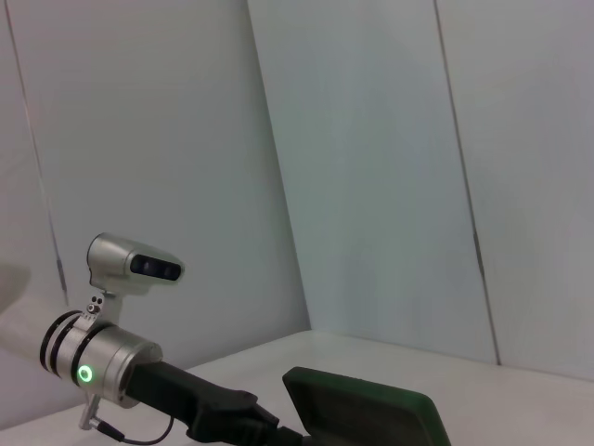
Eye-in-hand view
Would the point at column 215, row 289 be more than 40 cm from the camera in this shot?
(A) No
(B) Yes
B

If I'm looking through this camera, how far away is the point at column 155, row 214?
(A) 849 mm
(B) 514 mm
A

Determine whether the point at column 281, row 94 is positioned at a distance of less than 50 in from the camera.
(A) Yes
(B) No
A

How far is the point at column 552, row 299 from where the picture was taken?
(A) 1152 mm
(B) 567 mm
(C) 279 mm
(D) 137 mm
B

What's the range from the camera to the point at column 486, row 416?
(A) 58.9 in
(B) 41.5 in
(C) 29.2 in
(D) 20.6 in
D

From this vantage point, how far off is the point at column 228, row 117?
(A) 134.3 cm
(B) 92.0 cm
B

